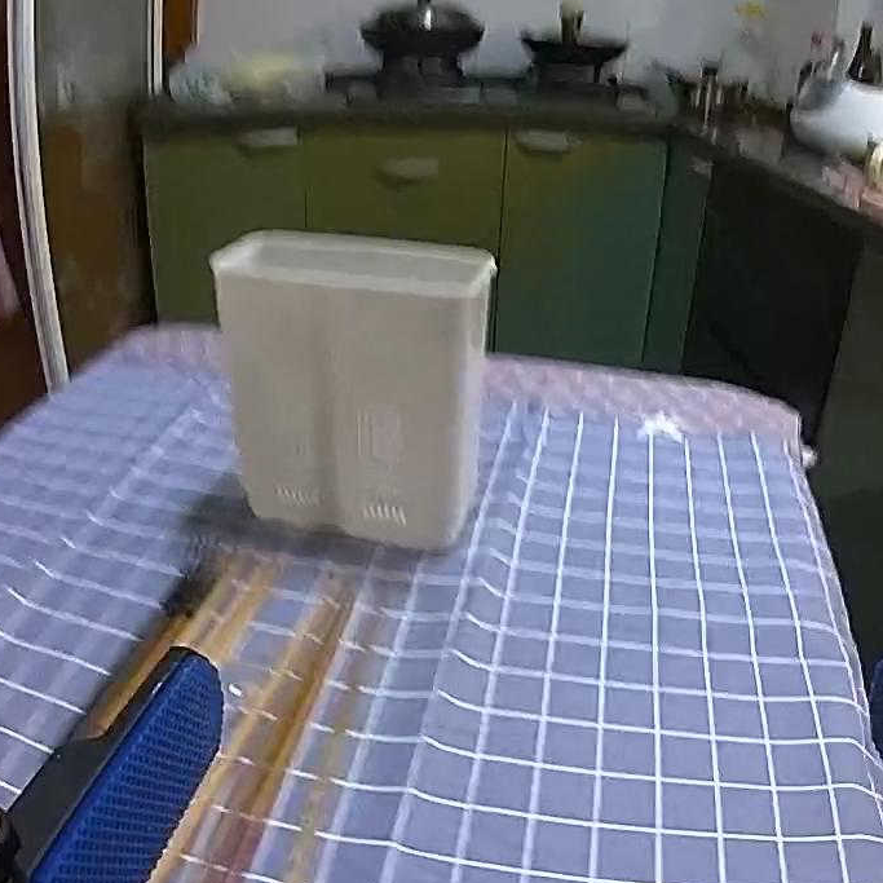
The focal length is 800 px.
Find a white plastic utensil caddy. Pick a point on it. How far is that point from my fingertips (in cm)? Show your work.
Where the fingertips would meet: pixel (541, 659), depth ≈ 12.9 cm
White plastic utensil caddy: pixel (351, 341), depth ≈ 38.8 cm
Ahead = object depth − fingertip depth = 38.8 − 12.9 = 25.9 cm
Right of the fingertips ≈ -9.3 cm
Down from the fingertips ≈ -8.5 cm
Total distance = √(ahead² + right² + down²) = √(25.9² + (-9.3)² + (-8.5)²) = 28.8 cm
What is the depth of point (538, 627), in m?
0.40
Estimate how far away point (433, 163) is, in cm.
177.5
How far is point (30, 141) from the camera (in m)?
1.08
